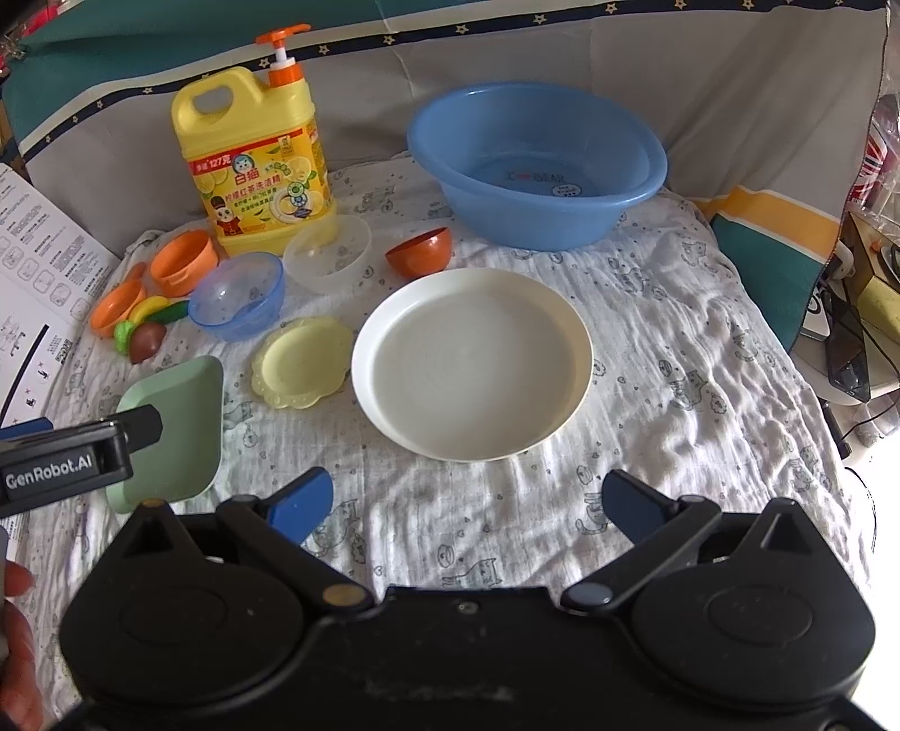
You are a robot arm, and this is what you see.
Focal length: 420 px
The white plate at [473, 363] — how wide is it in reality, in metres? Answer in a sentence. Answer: The real width of the white plate at [473, 363] is roughly 0.189 metres.
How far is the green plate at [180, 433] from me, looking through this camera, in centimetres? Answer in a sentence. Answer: The z-distance from the camera to the green plate at [180, 433] is 30.3 centimetres.
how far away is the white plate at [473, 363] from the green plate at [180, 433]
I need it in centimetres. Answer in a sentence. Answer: The distance of the green plate at [180, 433] from the white plate at [473, 363] is about 26.6 centimetres.
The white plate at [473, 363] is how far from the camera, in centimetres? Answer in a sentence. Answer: Along the camera's viewing axis, the white plate at [473, 363] is 33.8 centimetres out.
